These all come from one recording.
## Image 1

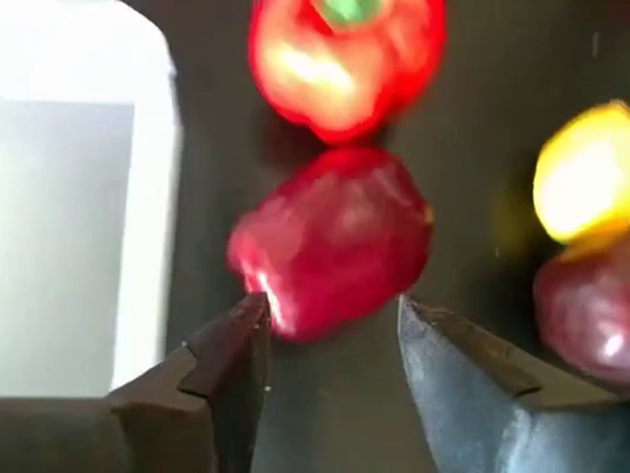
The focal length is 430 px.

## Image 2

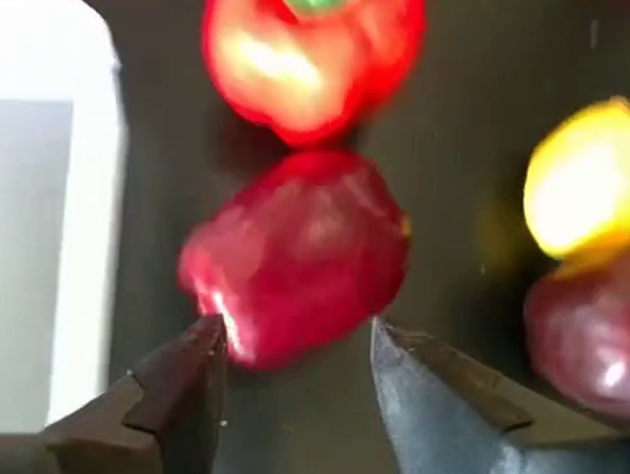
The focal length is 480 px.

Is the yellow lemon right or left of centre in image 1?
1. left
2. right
2

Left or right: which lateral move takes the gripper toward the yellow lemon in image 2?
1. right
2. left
1

